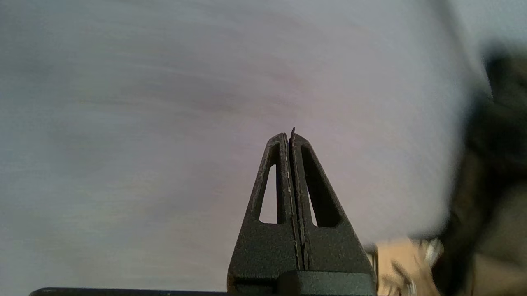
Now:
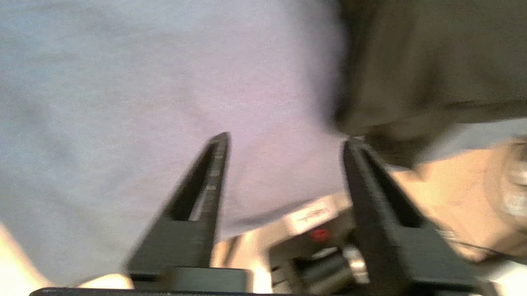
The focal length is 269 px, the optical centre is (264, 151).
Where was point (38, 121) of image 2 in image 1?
[48, 85]
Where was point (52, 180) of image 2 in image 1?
[45, 191]
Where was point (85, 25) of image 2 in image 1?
out of view
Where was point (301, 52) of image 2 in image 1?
[413, 92]
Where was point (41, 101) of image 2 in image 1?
[66, 52]
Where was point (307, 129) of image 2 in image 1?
[391, 182]
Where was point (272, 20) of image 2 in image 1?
[399, 44]
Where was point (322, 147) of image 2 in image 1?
[397, 205]
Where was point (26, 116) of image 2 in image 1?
[28, 69]
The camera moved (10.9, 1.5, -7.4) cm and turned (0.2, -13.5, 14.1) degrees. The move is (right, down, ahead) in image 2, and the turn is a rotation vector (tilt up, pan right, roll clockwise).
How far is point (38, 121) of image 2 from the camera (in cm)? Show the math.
In image 1: (48, 85)
Lens distortion: small
Without the rotation = (48, 85) rotated by (-0.2, 13.5, -14.1) degrees = (129, 135)
Shift in x = 129 - 38 = 91 px
Pixels from centre = 129 - 264 = -135 px
Depth = (focal length × move right - pixels from centre × move ahead) / shift = (269 × 10.9 - (-135) × (-7.4)) / 91 = (2932.1 - 999) / 91 = 1933.1 / 91 = 21.2 cm
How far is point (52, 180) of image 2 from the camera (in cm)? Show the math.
In image 1: (45, 191)
Lens distortion: small
Without the rotation = (45, 191) rotated by (-0.2, 13.5, -14.1) degrees = (148, 225)
Shift in x = 148 - 52 = 96 px
Pixels from centre = 148 - 264 = -116 px
Depth = (focal length × move right - pixels from centre × move ahead) / shift = (269 × 10.9 - (-116) × (-7.4)) / 96 = (2932.1 - 858.4) / 96 = 2073.7 / 96 = 21.6 cm
